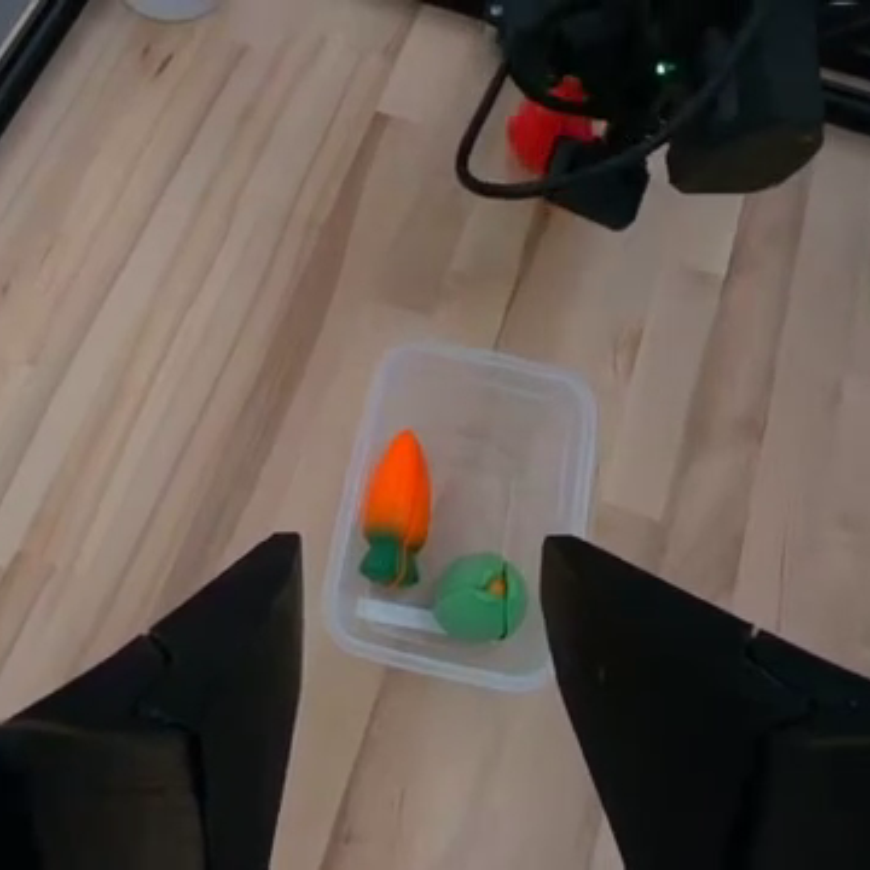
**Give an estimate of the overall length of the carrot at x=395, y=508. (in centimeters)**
9 cm

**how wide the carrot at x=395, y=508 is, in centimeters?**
4 cm

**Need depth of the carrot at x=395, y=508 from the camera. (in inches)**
17 in

